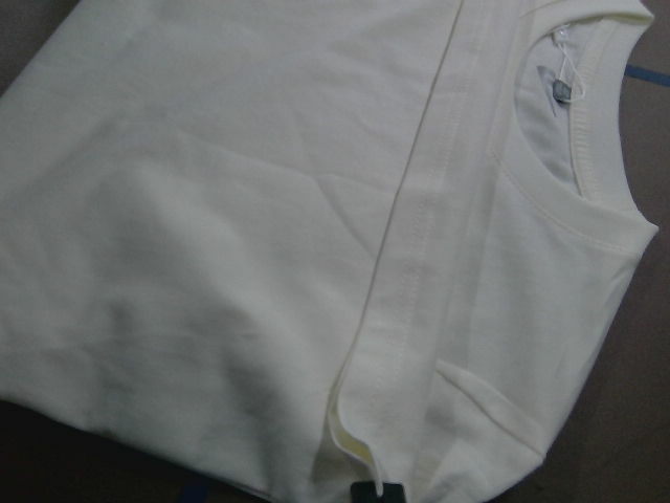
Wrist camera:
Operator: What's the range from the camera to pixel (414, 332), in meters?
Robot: 0.207
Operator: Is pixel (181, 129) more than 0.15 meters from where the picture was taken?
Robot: yes
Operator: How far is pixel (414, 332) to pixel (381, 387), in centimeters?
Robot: 2.8
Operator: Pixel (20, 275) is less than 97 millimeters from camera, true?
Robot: no
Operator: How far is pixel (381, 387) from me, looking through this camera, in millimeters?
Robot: 194
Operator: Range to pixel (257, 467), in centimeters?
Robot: 18.9
